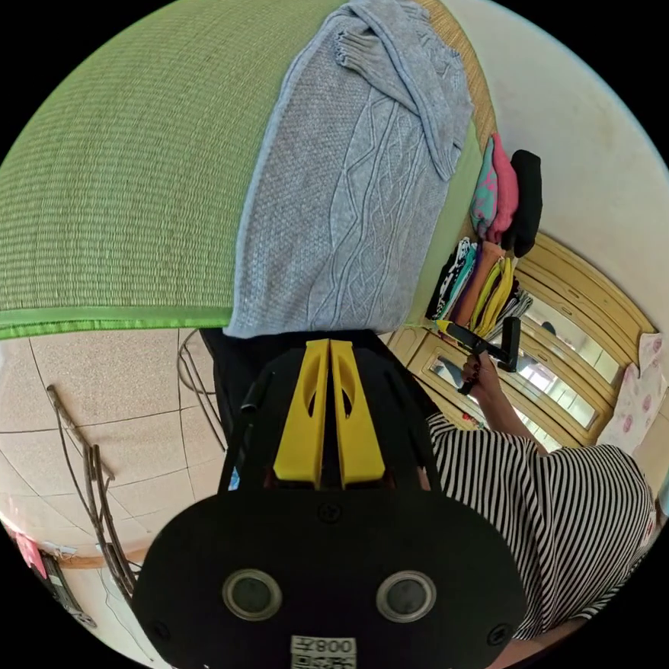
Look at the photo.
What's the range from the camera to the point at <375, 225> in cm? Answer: Around 32.0 centimeters.
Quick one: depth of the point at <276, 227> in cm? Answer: 21.3 centimeters or so.
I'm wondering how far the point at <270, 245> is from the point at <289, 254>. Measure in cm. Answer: They're about 2.8 centimeters apart.
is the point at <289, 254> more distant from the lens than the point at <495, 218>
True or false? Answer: false
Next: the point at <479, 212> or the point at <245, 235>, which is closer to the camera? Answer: The point at <245, 235>, by the look of it.
